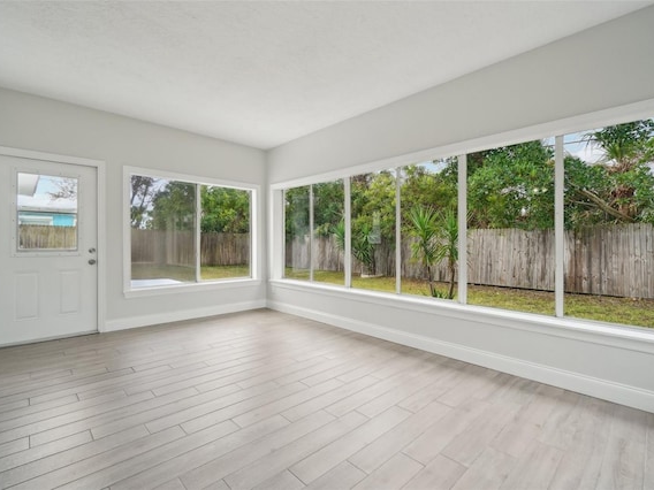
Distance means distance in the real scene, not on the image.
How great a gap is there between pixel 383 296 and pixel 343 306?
73 centimetres

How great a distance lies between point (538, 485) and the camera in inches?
63.3

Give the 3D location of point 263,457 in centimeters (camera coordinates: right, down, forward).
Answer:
(-36, 121, 187)

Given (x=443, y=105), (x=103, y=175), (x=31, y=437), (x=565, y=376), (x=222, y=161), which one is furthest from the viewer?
(x=222, y=161)

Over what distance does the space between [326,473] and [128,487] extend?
984 millimetres

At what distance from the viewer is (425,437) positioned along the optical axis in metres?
2.03

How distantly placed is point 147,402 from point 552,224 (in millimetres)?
3699

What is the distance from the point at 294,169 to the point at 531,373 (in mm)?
4293

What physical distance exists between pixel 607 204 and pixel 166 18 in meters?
3.82

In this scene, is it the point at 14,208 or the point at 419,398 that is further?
the point at 14,208

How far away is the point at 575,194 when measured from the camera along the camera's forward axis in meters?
2.80

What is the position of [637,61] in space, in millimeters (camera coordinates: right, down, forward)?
(2312, -1366, 2375)

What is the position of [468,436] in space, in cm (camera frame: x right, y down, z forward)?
(89, 120, 202)

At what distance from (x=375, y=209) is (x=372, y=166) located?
0.59 metres

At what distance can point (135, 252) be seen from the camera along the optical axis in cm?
474

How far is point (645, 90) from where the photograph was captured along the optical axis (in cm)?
235

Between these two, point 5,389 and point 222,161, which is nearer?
point 5,389

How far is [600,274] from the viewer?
107 inches

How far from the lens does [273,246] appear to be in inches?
236

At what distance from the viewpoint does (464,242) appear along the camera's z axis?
3432mm

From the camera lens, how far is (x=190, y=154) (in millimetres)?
5170

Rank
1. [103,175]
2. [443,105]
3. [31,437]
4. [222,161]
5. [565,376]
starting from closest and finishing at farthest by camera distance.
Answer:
[31,437], [565,376], [443,105], [103,175], [222,161]

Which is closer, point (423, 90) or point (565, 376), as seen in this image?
point (565, 376)
